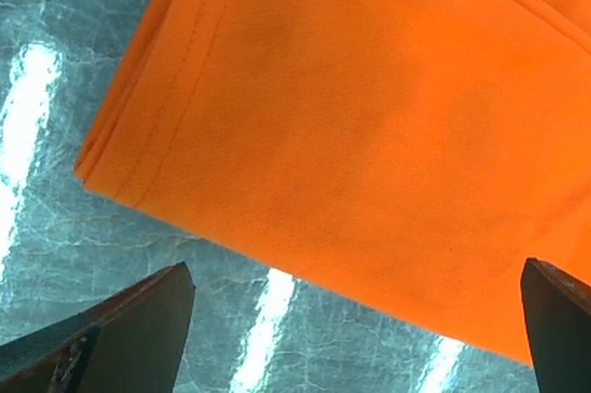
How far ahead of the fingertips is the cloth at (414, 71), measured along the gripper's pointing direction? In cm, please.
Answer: 8.8 centimetres
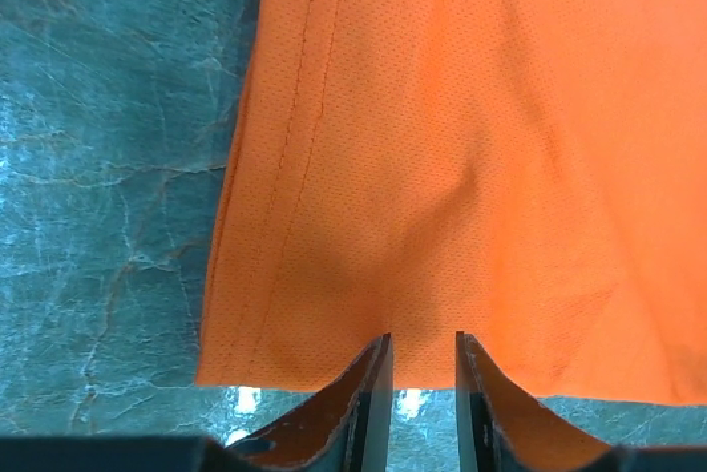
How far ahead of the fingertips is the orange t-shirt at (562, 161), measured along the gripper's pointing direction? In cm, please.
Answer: 6.6 centimetres
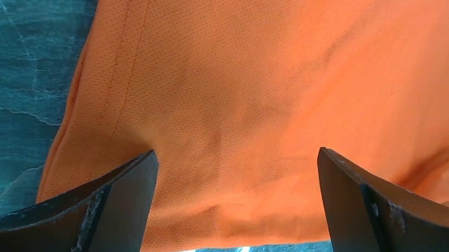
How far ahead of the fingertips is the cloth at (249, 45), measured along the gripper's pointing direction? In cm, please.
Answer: 4.8 centimetres
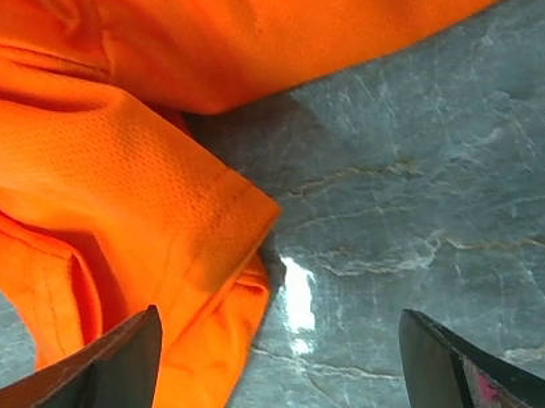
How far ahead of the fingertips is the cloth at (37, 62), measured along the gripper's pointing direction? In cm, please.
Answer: 4.9 centimetres
